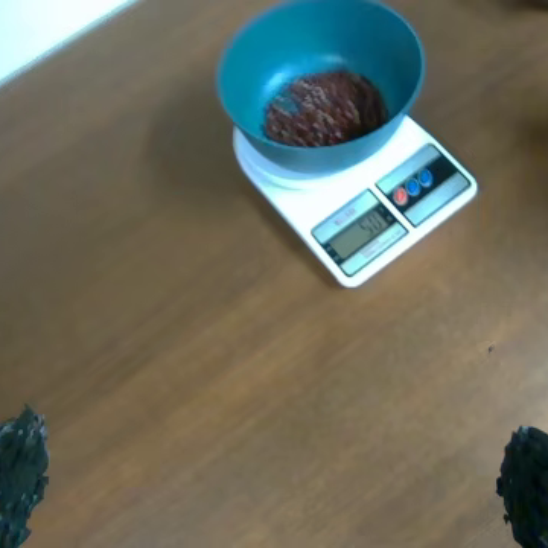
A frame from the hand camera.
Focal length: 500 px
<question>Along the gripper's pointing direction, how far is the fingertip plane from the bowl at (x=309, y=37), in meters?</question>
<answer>0.438</answer>
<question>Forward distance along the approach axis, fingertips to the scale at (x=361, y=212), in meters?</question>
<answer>0.344</answer>
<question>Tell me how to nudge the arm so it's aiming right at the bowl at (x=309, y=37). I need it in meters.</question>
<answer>right 0.025 / up 0.069</answer>
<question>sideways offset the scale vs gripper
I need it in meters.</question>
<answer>right 0.069</answer>
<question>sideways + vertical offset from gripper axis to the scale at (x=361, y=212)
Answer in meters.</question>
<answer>right 0.069 / down 0.070</answer>
